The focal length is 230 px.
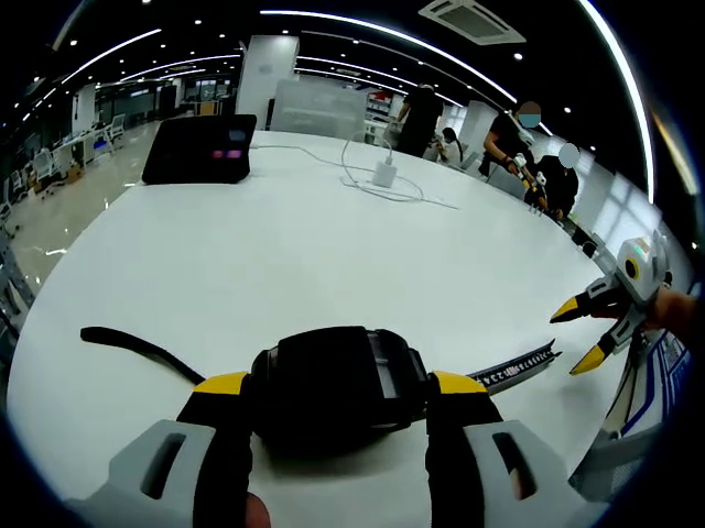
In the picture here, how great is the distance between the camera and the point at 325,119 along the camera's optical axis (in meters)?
0.926

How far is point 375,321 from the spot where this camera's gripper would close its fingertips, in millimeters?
94

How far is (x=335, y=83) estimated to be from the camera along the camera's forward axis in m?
4.931

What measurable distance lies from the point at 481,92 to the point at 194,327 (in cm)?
646.6

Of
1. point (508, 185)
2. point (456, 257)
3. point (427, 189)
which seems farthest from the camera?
point (508, 185)

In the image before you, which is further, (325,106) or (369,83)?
(369,83)

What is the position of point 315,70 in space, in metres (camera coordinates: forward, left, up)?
(4.556, 0.810, 5.275)

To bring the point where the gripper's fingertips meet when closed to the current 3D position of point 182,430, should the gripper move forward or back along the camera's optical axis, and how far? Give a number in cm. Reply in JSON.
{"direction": "back", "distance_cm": 6.7}

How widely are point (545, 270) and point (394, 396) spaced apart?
1.954ft

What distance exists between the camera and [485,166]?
1261 mm

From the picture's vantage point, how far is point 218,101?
3610 mm

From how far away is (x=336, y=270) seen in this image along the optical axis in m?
0.250

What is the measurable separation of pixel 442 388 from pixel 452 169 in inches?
48.78

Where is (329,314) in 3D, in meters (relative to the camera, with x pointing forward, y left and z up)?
(0.203, 0.014, -0.041)

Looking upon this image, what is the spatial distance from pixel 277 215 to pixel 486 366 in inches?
12.51

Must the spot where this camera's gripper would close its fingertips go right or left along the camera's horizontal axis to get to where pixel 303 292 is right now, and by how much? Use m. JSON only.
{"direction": "left", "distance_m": 0.043}

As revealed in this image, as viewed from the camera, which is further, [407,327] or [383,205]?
[383,205]

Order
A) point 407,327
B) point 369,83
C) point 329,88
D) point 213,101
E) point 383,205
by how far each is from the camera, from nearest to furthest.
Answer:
point 407,327
point 383,205
point 329,88
point 213,101
point 369,83

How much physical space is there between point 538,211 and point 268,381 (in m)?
1.835

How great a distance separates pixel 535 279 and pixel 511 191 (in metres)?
1.257

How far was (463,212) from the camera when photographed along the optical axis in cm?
52.0

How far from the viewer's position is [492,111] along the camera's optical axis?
3919mm

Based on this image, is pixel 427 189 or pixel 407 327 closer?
pixel 407 327

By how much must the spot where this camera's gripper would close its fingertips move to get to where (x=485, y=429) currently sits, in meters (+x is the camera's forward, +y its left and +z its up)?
(-0.063, -0.042, 0.005)

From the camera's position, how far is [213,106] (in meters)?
3.650

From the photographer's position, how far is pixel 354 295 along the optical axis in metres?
0.227

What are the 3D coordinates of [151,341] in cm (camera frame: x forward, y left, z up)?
(13.3, 15.8, -6.0)
